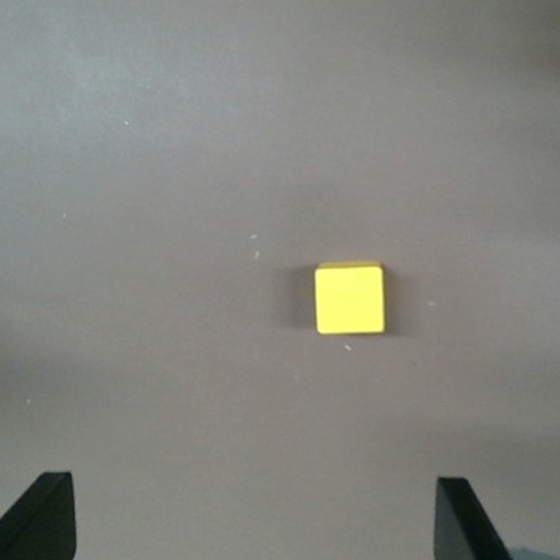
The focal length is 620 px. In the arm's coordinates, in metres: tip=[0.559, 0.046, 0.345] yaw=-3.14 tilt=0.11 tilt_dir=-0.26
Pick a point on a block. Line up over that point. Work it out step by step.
Block: pixel (350, 301)
Spot straight below the gripper: (325, 311)
Error right in the picture ≈ 0.019 m
Error up in the picture ≈ 0.008 m
Picture right, in the arm's axes = (cos(yaw), sin(yaw)) = (cos(-3.14), sin(-3.14)) = (-1.000, -0.002)
Picture up, in the arm's axes = (-sin(yaw), cos(yaw)) = (0.002, -1.000)
Move = error right × picture right + error up × picture up = 0.019 × (-1.000, -0.002) + 0.008 × (0.002, -1.000) = (-0.019, -0.008) m
Goal = tip + move = (0.559, 0.046) + (-0.019, -0.008) = (0.540, 0.038) m
Length of the move = √((-0.019)² + (-0.008)²) = 0.021 m
Already lined up (within 0.02 m)? 0.021 ≥ 0.02, so no
